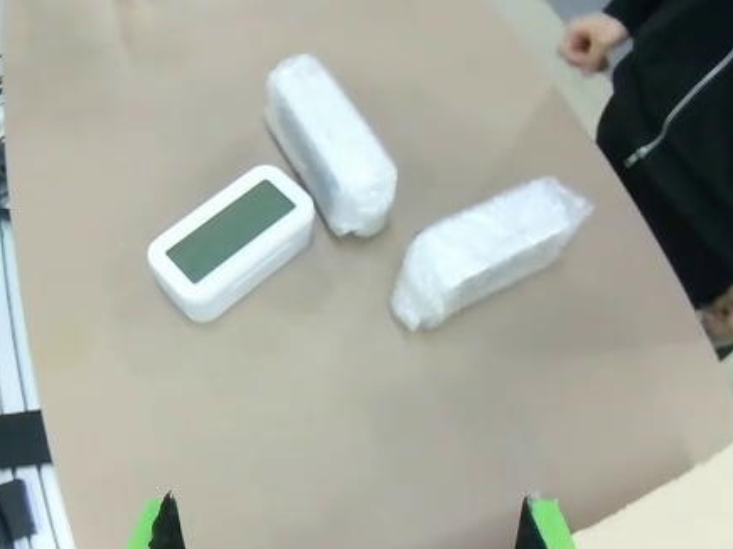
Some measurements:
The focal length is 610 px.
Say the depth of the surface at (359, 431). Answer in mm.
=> The depth is 464 mm.
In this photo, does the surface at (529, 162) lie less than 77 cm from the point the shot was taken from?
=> Yes.
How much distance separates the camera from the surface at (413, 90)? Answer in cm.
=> The camera is 63.5 cm from the surface at (413, 90).
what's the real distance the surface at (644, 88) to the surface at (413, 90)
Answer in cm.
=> The distance is about 28.3 cm.
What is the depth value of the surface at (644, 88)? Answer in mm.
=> Its depth is about 661 mm.
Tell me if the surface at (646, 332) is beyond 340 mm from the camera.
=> Yes.
